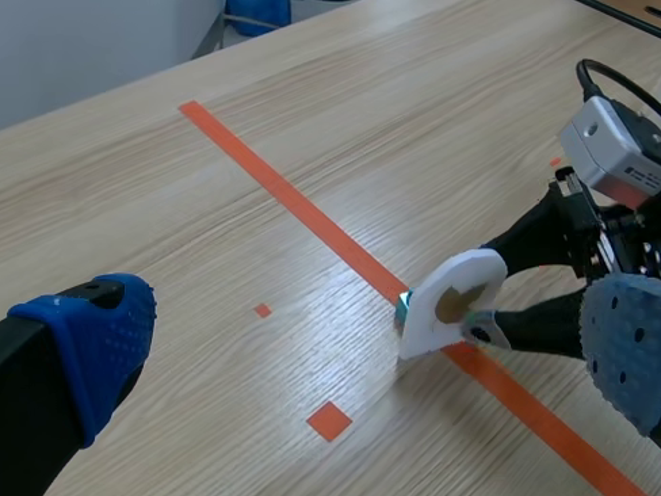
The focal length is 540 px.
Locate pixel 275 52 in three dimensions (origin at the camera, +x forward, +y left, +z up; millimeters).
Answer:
(580, 59, 209)

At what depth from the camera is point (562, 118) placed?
535 millimetres

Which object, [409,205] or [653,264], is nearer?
[653,264]

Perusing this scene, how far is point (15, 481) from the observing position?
0.074 meters

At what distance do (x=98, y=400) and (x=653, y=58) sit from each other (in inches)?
28.37

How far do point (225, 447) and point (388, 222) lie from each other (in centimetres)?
21.1

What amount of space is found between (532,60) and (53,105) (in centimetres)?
91.4

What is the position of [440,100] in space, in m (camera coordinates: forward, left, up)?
(0.540, -0.110, 0.146)

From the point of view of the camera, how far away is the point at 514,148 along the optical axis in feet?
1.633

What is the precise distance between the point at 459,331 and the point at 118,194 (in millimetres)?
284

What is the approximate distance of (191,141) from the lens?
473mm

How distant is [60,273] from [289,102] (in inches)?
10.43

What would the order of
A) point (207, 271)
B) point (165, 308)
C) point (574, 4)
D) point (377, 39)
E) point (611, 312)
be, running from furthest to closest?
point (574, 4) > point (377, 39) > point (207, 271) > point (165, 308) > point (611, 312)

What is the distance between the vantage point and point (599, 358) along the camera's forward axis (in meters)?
0.103

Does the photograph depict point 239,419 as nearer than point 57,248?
Yes

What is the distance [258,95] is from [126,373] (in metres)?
0.459

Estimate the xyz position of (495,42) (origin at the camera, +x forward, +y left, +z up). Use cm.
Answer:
(62.6, -19.0, 23.7)

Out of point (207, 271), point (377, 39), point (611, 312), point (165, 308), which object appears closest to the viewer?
point (611, 312)

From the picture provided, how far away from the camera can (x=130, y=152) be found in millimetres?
458

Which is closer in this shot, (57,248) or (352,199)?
(57,248)

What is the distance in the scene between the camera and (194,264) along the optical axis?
38.3 cm

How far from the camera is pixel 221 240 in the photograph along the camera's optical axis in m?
0.400

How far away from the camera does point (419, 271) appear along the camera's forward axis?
393mm
